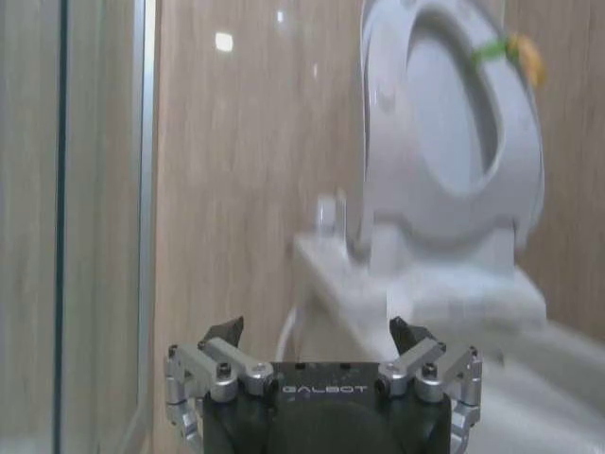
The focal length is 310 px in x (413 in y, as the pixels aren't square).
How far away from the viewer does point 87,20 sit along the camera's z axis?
0.714m

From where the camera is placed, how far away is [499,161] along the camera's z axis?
585mm

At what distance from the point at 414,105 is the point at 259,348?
60.2cm

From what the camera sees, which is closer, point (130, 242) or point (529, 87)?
point (529, 87)

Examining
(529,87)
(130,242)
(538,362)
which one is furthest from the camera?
(130,242)

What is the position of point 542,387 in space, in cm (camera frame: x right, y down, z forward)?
(39.2, 19.3, 50.0)

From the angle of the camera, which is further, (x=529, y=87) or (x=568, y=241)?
(x=568, y=241)

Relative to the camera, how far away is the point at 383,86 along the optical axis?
1.829 feet

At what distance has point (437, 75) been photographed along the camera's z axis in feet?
2.212

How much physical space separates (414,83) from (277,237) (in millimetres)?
450

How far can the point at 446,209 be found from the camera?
565 millimetres

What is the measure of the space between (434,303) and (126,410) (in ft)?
2.461

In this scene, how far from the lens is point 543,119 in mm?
918

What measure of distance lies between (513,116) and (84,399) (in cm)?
101.8

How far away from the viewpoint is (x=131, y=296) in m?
0.775

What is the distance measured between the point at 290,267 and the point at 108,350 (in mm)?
472

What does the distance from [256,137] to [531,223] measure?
26.06 inches

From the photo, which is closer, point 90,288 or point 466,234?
point 466,234

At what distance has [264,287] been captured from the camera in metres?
0.850

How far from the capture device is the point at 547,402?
487 millimetres

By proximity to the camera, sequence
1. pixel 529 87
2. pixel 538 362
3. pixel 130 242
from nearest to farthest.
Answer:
1. pixel 538 362
2. pixel 529 87
3. pixel 130 242

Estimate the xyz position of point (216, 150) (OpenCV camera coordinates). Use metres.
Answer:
(-0.237, -0.162, 0.829)

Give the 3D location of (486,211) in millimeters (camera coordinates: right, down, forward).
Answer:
(348, -28, 582)
